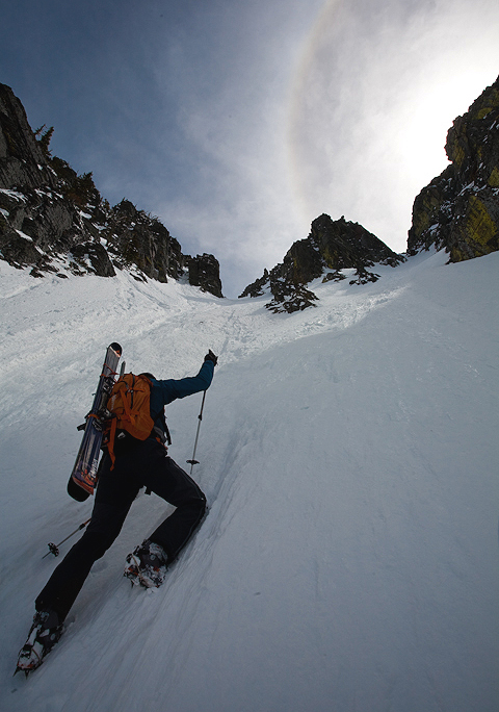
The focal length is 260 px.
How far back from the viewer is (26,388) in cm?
777

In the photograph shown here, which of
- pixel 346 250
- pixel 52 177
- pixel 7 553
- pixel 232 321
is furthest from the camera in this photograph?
pixel 346 250

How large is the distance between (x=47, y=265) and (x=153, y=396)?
21.7 metres

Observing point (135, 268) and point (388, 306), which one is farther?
point (135, 268)

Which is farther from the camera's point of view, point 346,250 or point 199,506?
point 346,250

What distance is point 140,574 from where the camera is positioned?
2.35 m

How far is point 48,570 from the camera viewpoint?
2.95 m

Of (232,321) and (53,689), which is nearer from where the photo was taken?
(53,689)

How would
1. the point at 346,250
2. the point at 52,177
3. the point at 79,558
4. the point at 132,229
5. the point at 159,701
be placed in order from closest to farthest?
the point at 159,701, the point at 79,558, the point at 52,177, the point at 132,229, the point at 346,250

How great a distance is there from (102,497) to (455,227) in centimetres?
2746

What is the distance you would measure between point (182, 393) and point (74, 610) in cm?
233

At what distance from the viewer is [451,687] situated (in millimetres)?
1354

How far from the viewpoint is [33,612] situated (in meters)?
2.59

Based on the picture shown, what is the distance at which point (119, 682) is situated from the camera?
5.52 feet

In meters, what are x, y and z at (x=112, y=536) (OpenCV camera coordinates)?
(-1.39, 1.83, 2.66)

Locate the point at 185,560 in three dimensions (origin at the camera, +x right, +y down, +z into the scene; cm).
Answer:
(-60, 193, 247)

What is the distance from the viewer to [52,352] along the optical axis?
10.1 m

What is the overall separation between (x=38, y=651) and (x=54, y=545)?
128cm

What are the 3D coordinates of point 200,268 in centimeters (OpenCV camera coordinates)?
(-969, -1725, 5141)

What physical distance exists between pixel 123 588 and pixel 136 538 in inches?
26.6

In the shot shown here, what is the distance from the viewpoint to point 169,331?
1354 cm

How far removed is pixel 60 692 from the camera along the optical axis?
180cm

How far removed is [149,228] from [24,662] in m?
52.9
